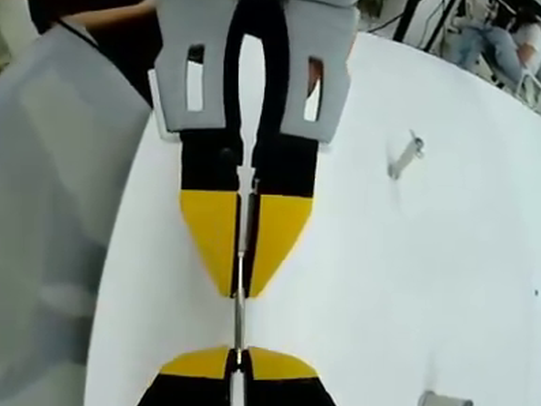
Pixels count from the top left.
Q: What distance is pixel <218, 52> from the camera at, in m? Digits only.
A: 0.096
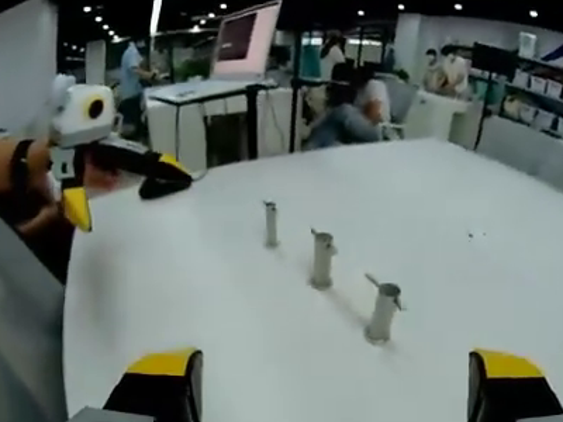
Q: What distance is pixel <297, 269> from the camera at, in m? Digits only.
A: 0.361
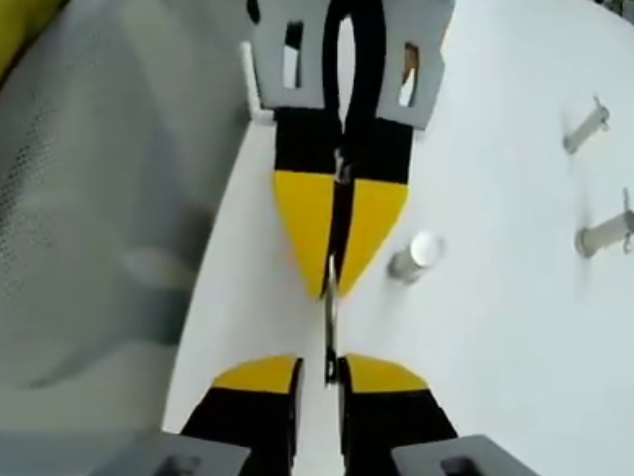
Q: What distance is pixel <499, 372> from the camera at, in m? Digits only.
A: 0.218
